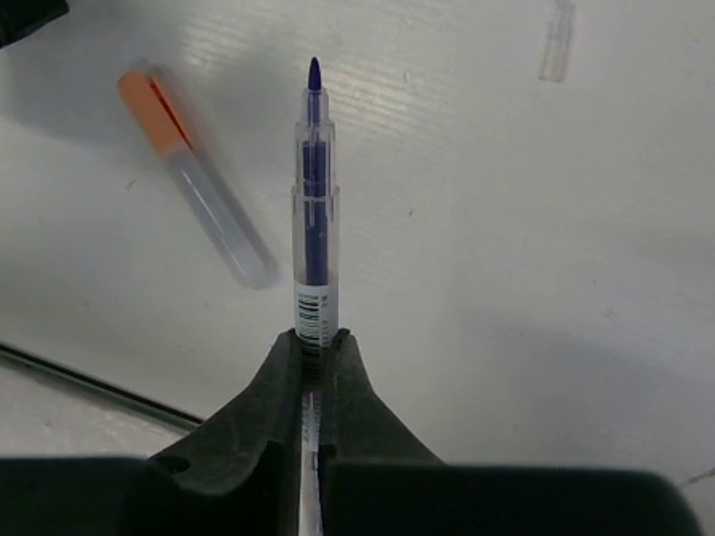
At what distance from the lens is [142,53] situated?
1.011 ft

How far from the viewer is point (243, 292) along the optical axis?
31.6cm

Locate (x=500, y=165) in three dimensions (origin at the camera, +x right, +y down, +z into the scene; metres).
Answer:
(0.064, -0.046, 0.283)

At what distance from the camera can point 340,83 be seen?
0.957 feet

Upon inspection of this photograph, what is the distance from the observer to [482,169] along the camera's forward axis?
0.28 m

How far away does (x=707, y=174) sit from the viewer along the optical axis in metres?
0.27

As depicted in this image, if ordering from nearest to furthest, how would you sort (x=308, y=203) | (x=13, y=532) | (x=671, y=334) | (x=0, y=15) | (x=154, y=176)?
(x=13, y=532)
(x=308, y=203)
(x=0, y=15)
(x=671, y=334)
(x=154, y=176)

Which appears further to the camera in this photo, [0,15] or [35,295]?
[35,295]

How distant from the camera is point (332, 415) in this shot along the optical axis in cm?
9.4

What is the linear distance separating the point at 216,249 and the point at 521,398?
16.5cm

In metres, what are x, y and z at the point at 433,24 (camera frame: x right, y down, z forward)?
(0.034, -0.109, 0.280)

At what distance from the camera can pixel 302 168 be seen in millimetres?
127

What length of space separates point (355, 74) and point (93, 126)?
0.458ft

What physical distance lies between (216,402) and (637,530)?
1.033 feet

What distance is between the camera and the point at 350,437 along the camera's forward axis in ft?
0.28

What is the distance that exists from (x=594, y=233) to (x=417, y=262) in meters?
0.08

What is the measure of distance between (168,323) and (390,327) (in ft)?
0.39

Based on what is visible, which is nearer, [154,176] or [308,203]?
[308,203]

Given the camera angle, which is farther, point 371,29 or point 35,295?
point 35,295

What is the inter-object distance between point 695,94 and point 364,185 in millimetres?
146

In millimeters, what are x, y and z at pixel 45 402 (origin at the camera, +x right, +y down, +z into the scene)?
(-174, 75, 343)

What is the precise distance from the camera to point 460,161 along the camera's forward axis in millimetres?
286

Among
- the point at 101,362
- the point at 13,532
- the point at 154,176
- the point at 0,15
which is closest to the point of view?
the point at 13,532
